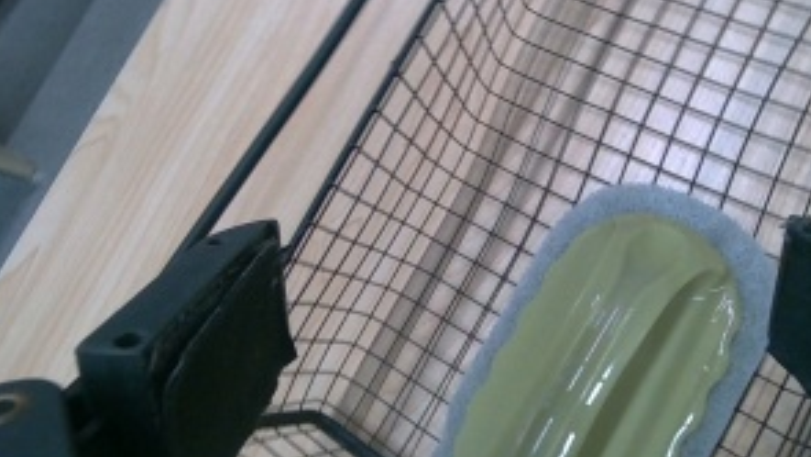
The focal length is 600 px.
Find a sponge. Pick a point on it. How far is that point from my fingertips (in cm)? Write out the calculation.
Where the fingertips would meet: at (515, 254), depth ≈ 11.4 cm
Sponge: at (600, 392), depth ≈ 17.1 cm
Ahead = object depth − fingertip depth = 17.1 − 11.4 = 5.7 cm
Right of the fingertips ≈ 2.9 cm
Down from the fingertips ≈ 4.3 cm
Total distance = √(ahead² + right² + down²) = √(5.7² + 2.9² + 4.3²) = 7.7 cm
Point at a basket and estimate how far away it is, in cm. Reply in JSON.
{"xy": [757, 45], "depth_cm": 22.3}
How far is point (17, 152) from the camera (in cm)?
125.2
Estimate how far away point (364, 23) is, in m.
0.288
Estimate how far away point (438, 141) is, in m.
0.255
